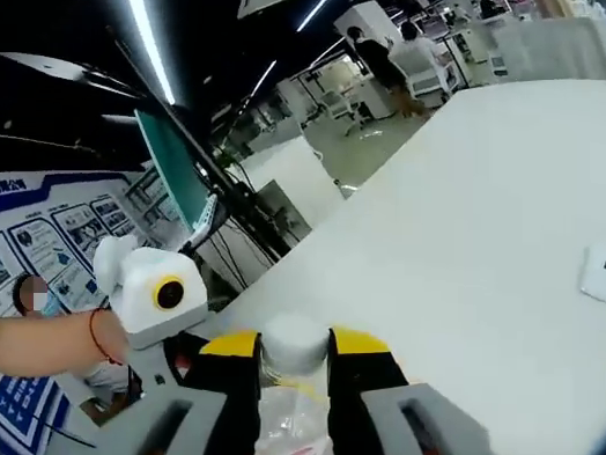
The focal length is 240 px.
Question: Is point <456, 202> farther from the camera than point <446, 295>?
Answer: yes

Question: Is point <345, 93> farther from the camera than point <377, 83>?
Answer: yes

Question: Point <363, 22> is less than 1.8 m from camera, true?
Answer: no

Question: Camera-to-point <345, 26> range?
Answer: roughly 3.7 m

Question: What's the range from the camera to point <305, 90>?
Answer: roughly 4.6 m

